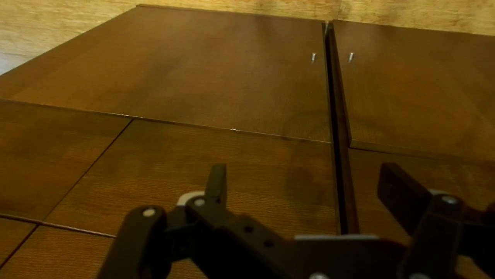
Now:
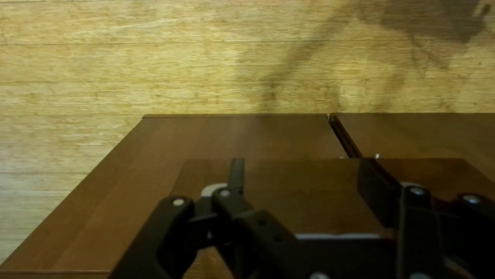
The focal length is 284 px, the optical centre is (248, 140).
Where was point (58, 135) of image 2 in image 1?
[60, 19]
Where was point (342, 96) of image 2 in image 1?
[344, 1]
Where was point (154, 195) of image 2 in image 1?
[117, 62]
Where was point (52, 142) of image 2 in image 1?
[55, 26]
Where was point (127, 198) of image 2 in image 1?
[92, 61]
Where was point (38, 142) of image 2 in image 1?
[43, 25]
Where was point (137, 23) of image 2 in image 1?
out of view
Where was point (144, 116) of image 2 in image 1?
[137, 5]
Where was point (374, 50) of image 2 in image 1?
out of view
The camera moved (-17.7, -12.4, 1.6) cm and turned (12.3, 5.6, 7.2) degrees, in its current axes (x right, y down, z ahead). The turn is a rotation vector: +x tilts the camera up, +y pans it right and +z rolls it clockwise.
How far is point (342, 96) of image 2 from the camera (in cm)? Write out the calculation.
Same point in image 1: (344, 1)
Lens distortion: small
With the camera's turn undone = (344, 1) rotated by (-12.3, -5.6, -7.2) degrees = (295, 65)
Shift in x = 295 − 342 = -47 px
Pixels from centre = 295 − 248 = 47 px
Depth = (focal length × move right − pixels from centre × move ahead) ÷ shift = (284 × (-17.7) − 47 × 1.6) ÷ (-47) = (-5026.8 − 75.2) ÷ (-47) = -5102 ÷ (-47) = 108.6 cm
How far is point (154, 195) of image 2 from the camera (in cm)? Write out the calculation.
Same point in image 1: (117, 62)
Lens distortion: small
With the camera's turn undone = (117, 62) rotated by (-12.3, -5.6, -7.2) degrees = (81, 141)
Shift in x = 81 − 154 = -73 px
Pixels from centre = 81 − 248 = -167 px
Depth = (focal length × move right − pixels from centre × move ahead) ÷ shift = (284 × (-17.7) − (-167) × 1.6) ÷ (-73) = (-5026.8 − (-267.2)) ÷ (-73) = -4759.6 ÷ (-73) = 65.2 cm
